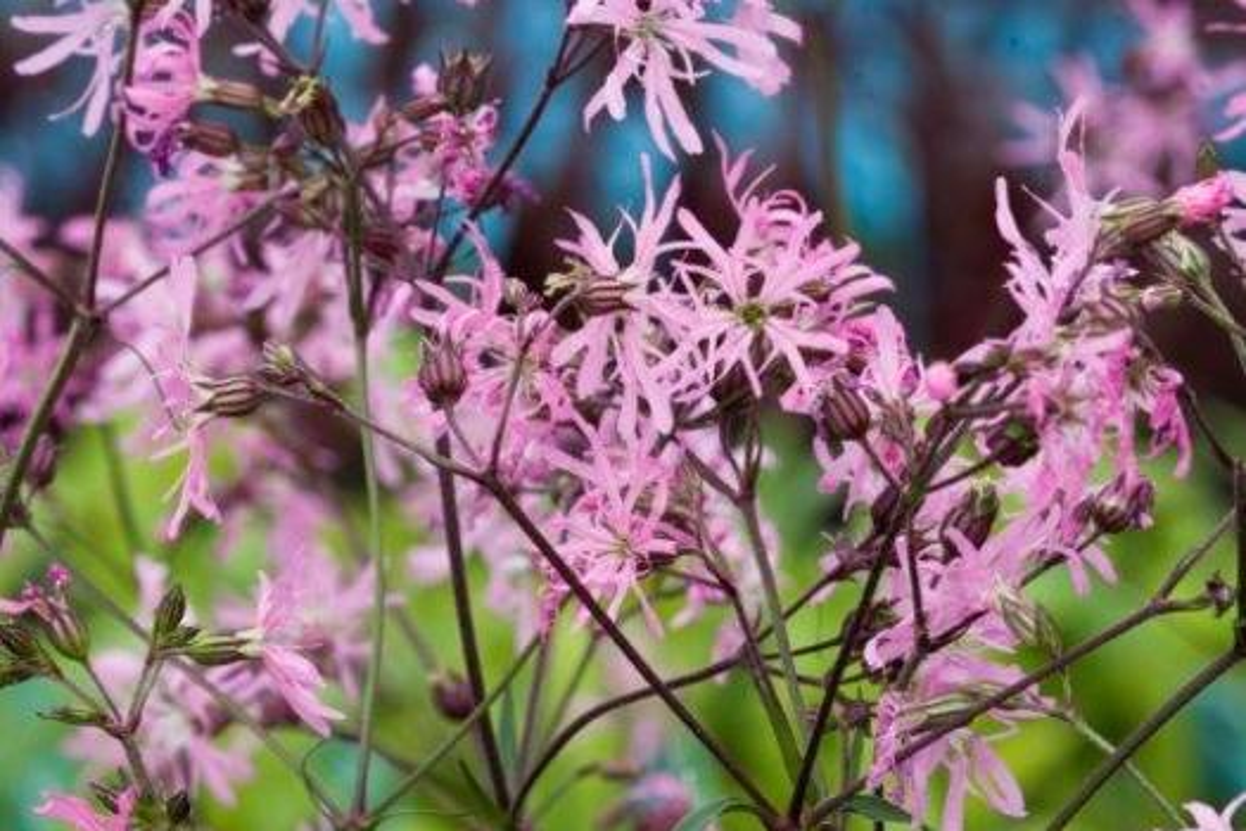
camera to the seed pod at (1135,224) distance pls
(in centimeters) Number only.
39
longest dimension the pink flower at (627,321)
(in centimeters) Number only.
3
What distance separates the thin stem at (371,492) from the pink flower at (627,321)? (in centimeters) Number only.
6
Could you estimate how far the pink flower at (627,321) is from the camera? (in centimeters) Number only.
40
